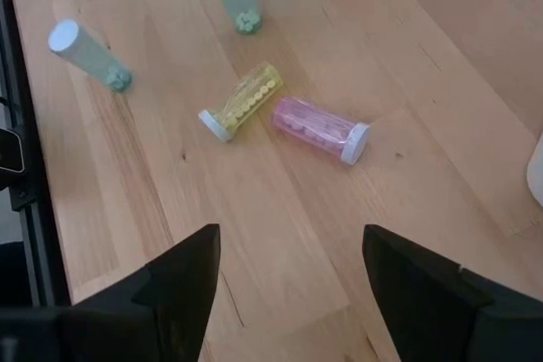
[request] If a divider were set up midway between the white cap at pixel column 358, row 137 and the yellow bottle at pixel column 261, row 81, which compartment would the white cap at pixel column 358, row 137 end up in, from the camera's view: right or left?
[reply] right
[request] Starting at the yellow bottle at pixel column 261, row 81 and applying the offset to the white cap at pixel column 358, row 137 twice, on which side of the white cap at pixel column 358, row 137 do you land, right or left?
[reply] right
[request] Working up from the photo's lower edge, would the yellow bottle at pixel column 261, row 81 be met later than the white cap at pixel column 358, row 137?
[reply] yes
